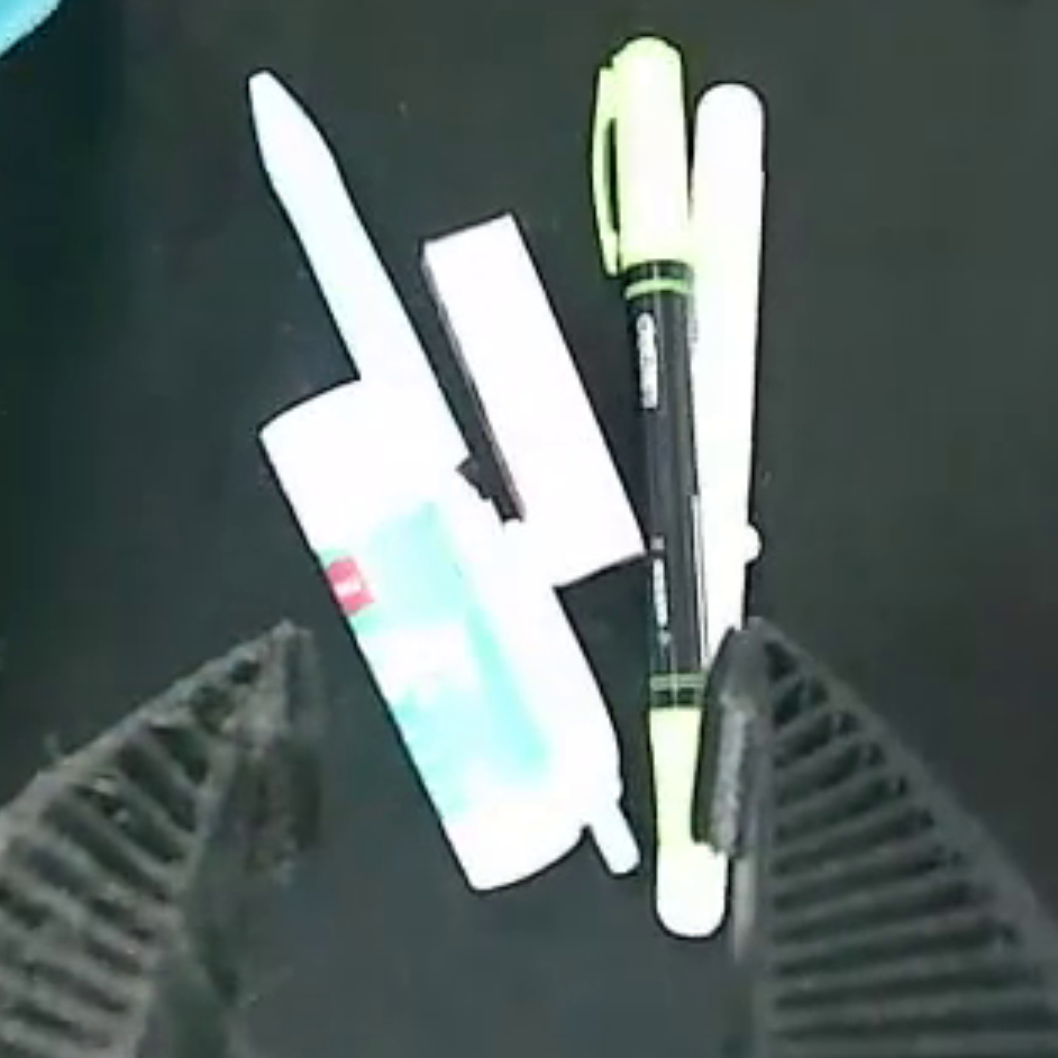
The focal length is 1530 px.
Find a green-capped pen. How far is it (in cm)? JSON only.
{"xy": [662, 429], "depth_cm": 26.5}
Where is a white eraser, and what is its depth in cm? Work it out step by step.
Pixel: (527, 395)
Edge pixels: (462, 229), (591, 573)
Span in pixels = sqrt((591 - 462)^2 + (573 - 229)^2) = 367 px
True span: about 6.5 cm
Distance from the camera = focal length * true span / span in pixels = 1530 * 6.5 / 367 = 27.1 cm
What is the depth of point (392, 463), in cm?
26.2
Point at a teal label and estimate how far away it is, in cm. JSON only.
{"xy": [432, 645], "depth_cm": 25.9}
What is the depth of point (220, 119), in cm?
27.1
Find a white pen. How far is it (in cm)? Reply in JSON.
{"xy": [325, 244], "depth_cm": 27.0}
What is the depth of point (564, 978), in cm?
26.3
